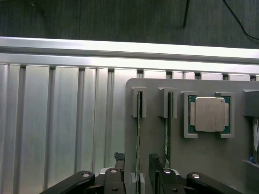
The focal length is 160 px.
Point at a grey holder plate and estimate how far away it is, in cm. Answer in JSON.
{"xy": [202, 161], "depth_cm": 20.8}
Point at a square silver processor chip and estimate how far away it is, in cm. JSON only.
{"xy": [209, 114], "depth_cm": 19.7}
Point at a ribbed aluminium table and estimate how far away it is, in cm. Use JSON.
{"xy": [60, 121], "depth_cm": 21.1}
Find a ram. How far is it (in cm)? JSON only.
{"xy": [138, 121], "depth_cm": 18.5}
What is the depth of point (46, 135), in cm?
21.0
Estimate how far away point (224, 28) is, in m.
1.098
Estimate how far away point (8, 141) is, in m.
0.208
